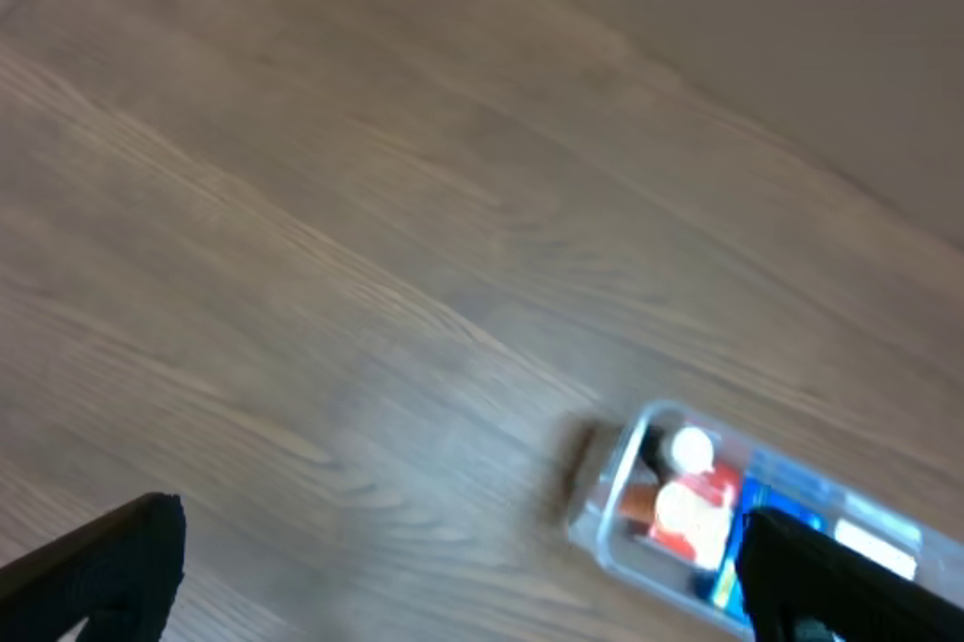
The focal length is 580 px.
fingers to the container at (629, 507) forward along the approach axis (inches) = 9.9
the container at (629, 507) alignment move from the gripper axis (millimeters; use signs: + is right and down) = 124, 237
